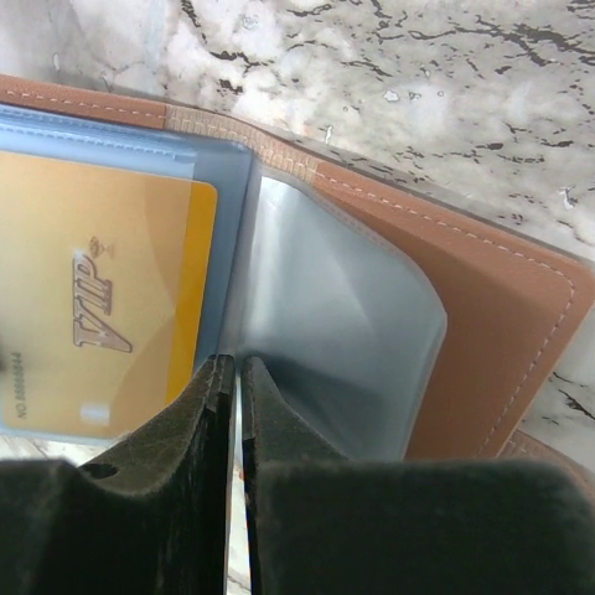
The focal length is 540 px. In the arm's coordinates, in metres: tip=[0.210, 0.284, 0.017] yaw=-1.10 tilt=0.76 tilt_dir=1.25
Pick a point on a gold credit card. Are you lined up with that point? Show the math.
Gold credit card: at (94, 232)
Going straight down, the gripper lands at: (250, 360)
Offset right in the picture: about -0.023 m
Offset up in the picture: about 0.041 m
Picture right, in the arm's axes = (cos(yaw), sin(yaw)) = (cos(-1.10), sin(-1.10)) = (0.454, -0.891)
Picture up, in the arm's axes = (-sin(yaw), cos(yaw)) = (0.891, 0.454)
Move = offset right * picture right + offset up * picture up = -0.023 * (0.454, -0.891) + 0.041 * (0.891, 0.454) = (0.026, 0.039) m
New position = tip + move = (0.210, 0.284) + (0.026, 0.039) = (0.236, 0.323) m
Distance to move = sqrt(0.026^2 + 0.039^2) = 0.047 m
Lined up (within 0.02 m)? 0.047 >= 0.02, so no
